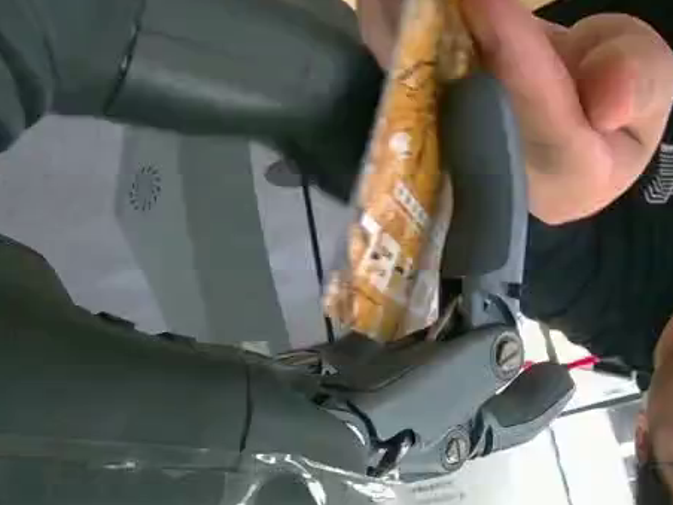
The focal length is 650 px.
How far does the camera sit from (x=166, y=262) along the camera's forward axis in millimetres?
1311

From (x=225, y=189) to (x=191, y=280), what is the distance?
0.227 m

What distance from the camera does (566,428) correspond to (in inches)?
208.97

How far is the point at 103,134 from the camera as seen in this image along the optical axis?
221.9 cm

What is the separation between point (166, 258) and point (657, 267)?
0.930 metres

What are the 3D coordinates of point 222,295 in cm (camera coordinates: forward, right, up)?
(126.6, -20.7, -8.0)

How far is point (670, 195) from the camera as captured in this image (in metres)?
0.698

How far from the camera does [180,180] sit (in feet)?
4.291

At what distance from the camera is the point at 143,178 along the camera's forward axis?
137.9cm

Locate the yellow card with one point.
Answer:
(401, 163)

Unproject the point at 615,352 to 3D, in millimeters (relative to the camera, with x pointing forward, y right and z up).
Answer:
(716, 325, -118)

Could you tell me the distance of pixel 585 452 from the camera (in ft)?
17.000

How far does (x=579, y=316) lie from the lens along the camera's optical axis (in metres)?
0.713
